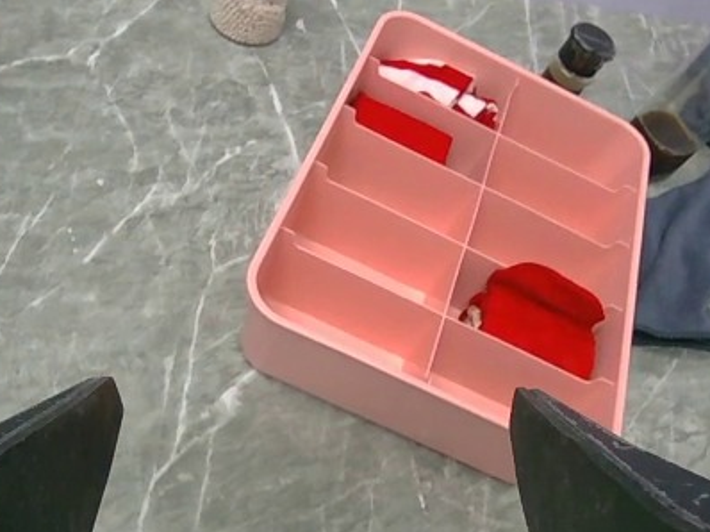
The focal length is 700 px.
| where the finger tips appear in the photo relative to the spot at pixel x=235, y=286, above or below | below |
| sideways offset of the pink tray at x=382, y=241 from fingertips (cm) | right by 3 |
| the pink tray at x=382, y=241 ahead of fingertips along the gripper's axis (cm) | 27 |
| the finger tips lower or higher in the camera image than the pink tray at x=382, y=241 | lower |
